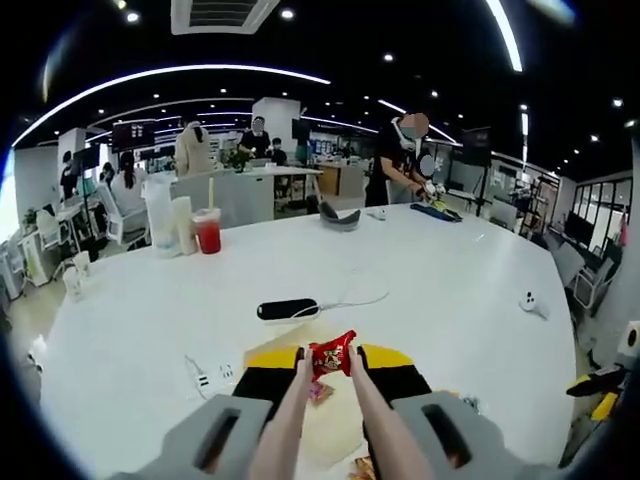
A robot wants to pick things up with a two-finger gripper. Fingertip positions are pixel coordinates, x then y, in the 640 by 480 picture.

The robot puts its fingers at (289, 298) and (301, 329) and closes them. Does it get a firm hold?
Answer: Yes

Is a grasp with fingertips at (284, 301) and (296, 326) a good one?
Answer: Yes

